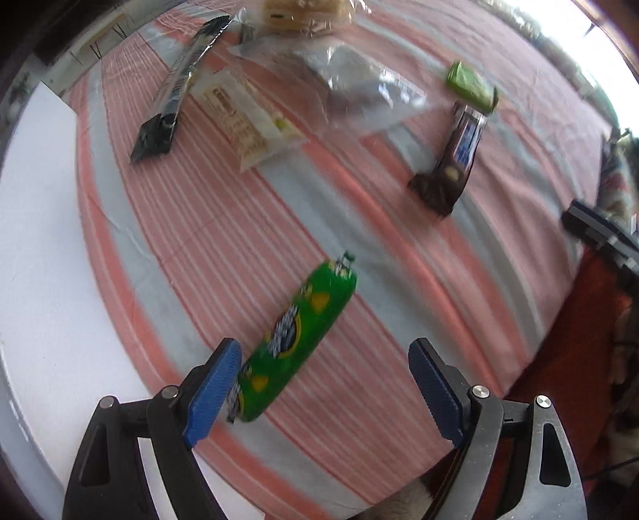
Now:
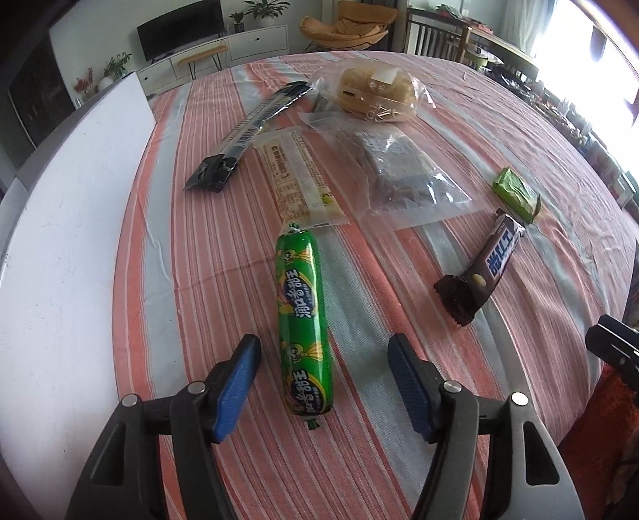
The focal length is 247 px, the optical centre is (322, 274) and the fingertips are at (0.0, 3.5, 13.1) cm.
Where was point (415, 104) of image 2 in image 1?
[352, 12]
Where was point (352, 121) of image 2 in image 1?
[286, 41]
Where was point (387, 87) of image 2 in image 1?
[318, 2]
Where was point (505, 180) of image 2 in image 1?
[458, 74]
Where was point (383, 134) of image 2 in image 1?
[322, 47]
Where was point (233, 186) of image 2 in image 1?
[180, 140]
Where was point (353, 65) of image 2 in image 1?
out of view
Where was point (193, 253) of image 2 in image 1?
[164, 222]
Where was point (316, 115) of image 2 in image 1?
[246, 45]
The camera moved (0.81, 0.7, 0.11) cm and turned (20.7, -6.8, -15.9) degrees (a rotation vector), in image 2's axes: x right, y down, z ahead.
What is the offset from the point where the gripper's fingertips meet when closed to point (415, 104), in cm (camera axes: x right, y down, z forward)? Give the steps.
Match in image 1: (352, 12)
Lens distortion: too large to triangulate
Depth ≈ 18.2 cm
Right of the camera ≈ 8.9 cm
Down from the camera ≈ -16.2 cm
Offset = (right, down, depth) - fingertips = (8.9, -16.2, 18.2) - (0.0, 3.5, 13.1) = (8.9, -19.7, 5.1) cm
Between the fingers? no
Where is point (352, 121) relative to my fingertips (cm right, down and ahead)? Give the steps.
Match in image 1: (286, 41)
Lens distortion: too large to triangulate
Depth ≈ 18.7 cm
Right of the camera ≈ 2.6 cm
Down from the camera ≈ -13.5 cm
Offset = (right, down, depth) - fingertips = (2.6, -13.5, 18.7) - (0.0, 3.5, 13.1) = (2.6, -17.0, 5.6) cm
Between the fingers? no
